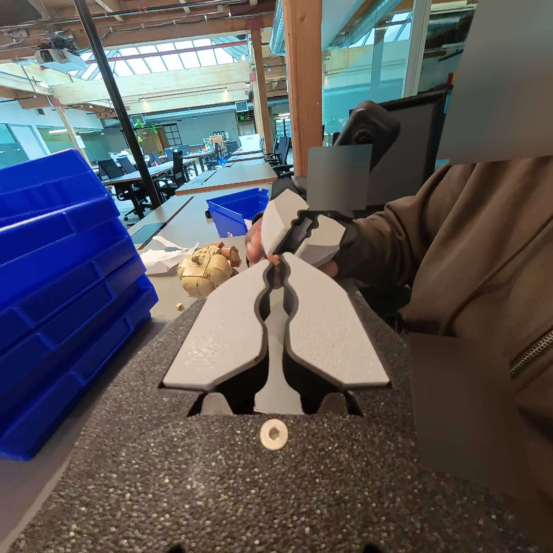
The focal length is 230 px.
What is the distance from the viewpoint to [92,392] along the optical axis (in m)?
0.253

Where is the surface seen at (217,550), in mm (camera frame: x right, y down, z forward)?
(-9, 43, 36)

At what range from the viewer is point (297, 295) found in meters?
0.096

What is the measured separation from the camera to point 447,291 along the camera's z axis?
0.913 feet

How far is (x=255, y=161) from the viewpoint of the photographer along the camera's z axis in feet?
14.266

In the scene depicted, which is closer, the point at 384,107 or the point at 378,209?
the point at 384,107

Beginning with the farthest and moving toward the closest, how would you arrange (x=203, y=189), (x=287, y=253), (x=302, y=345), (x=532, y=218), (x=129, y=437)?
(x=203, y=189) > (x=532, y=218) > (x=287, y=253) > (x=302, y=345) > (x=129, y=437)

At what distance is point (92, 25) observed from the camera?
1030mm

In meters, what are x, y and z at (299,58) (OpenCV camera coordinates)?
(0.129, -1.215, 1.296)

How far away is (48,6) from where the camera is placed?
157.64 inches

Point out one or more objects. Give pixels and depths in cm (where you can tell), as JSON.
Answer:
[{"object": "tiny brown brick", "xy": [274, 259]}, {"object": "smaller blue bin", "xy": [236, 209]}, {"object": "round tan lego model", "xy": [206, 269], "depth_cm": 32.6}, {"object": "bench", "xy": [191, 230], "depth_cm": 94.0}]

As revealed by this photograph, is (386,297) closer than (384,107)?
Yes

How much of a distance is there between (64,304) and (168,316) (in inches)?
5.82

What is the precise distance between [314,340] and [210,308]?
0.135 ft

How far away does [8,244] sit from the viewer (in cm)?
17.7

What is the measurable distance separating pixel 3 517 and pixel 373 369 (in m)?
0.293

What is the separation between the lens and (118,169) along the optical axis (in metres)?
4.218

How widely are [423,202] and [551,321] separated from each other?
227 millimetres
